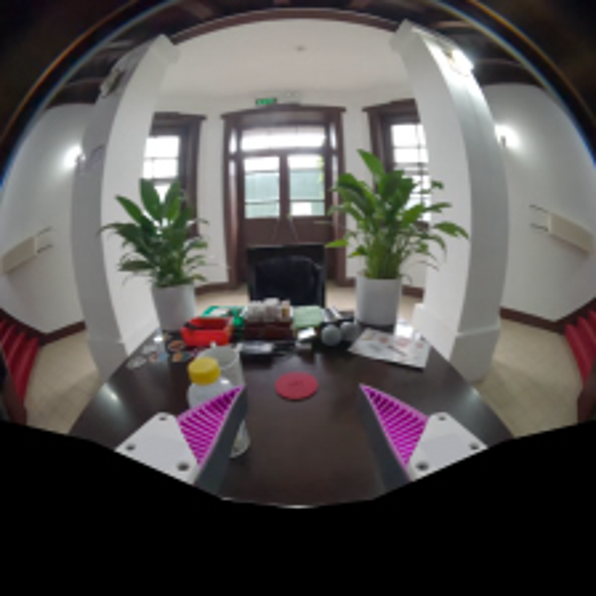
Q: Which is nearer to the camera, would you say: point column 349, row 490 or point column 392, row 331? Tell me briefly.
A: Going with point column 349, row 490.
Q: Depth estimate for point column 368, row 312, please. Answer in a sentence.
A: It's about 71.9 centimeters away.
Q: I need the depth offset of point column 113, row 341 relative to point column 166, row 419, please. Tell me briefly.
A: By about 103.5 centimeters.
